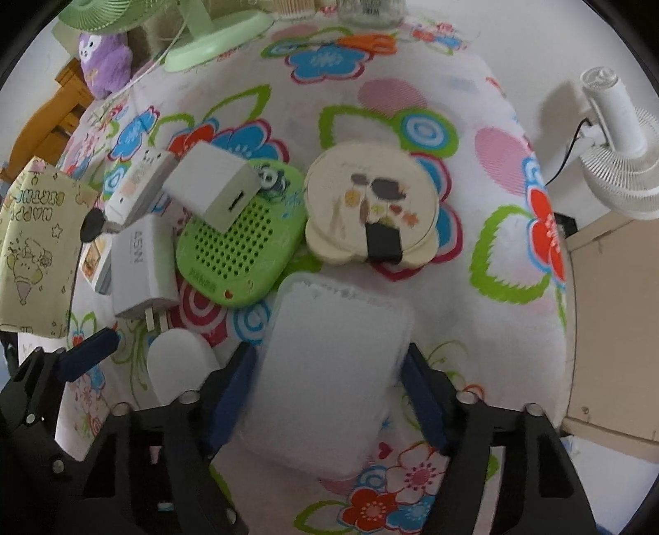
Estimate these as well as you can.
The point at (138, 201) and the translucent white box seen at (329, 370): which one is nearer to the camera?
the translucent white box seen at (329, 370)
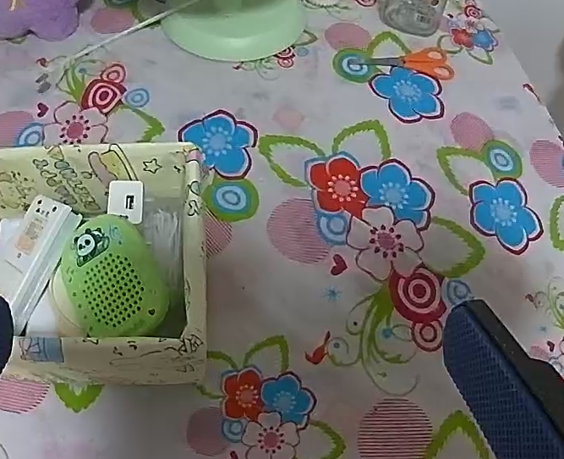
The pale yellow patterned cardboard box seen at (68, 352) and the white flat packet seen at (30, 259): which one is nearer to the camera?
the pale yellow patterned cardboard box
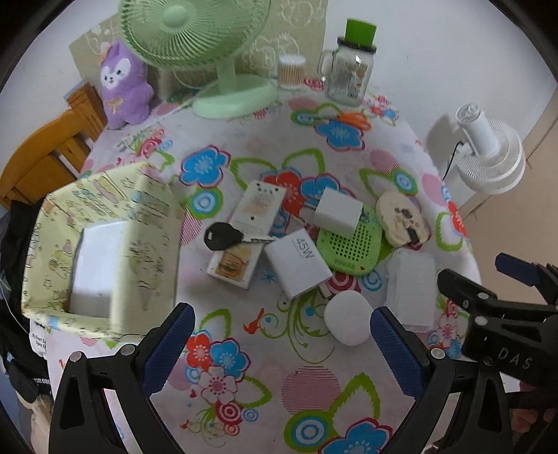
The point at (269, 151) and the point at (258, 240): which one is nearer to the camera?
the point at (258, 240)
